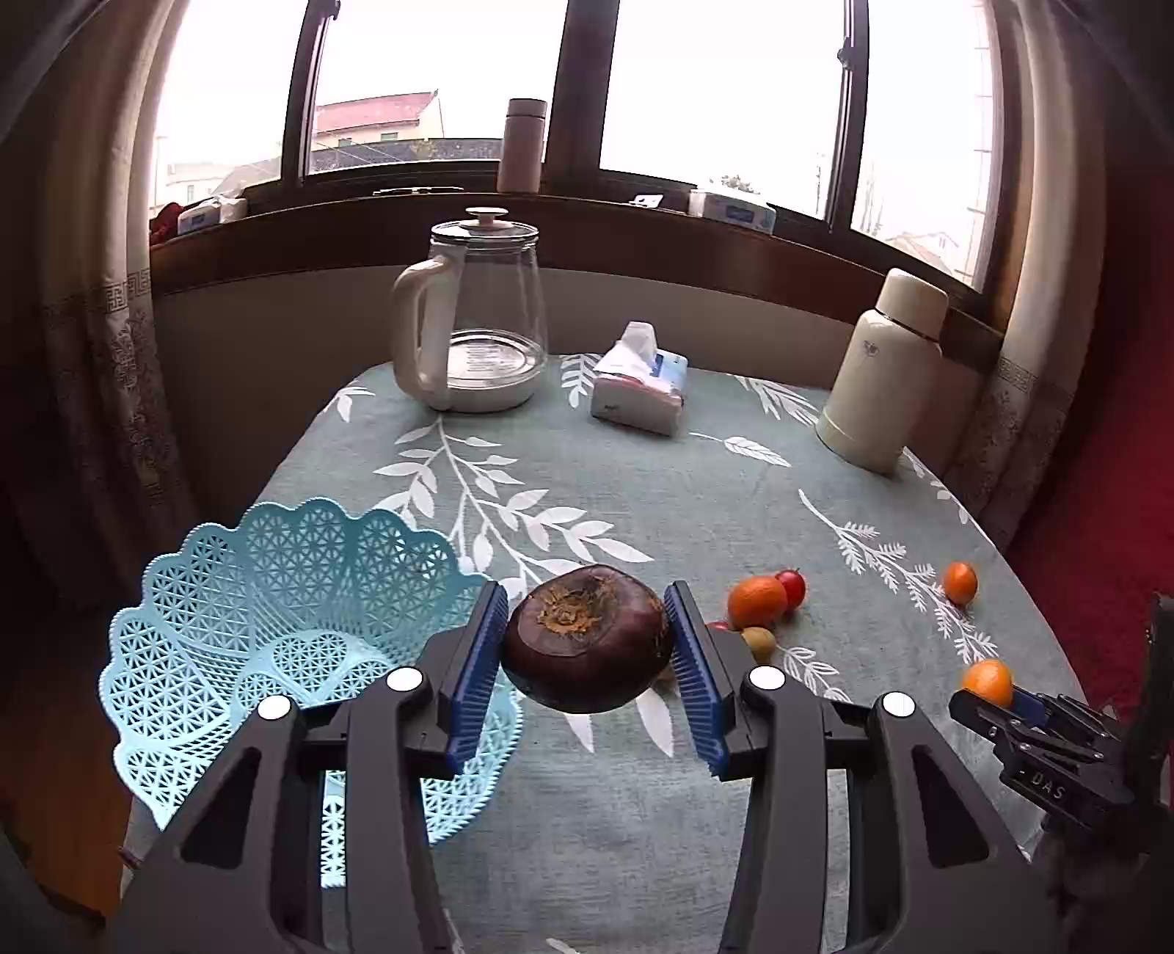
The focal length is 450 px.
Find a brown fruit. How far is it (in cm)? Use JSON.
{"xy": [588, 641], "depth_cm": 10.0}
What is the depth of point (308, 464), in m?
0.336
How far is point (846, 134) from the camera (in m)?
0.572
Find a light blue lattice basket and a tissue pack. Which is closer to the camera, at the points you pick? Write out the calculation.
Light blue lattice basket: at (303, 604), depth ≈ 22.9 cm
Tissue pack: at (637, 379), depth ≈ 45.5 cm
Depths: 22.9 < 45.5
Answer: light blue lattice basket
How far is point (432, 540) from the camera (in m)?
0.243
